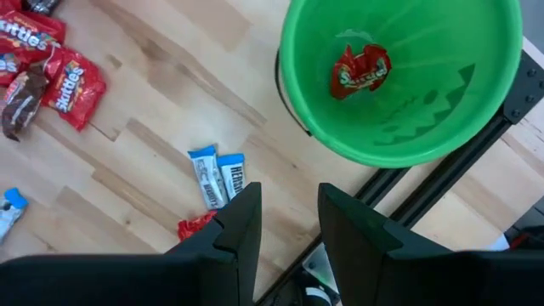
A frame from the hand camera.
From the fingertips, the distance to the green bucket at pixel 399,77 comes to 0.266 m.
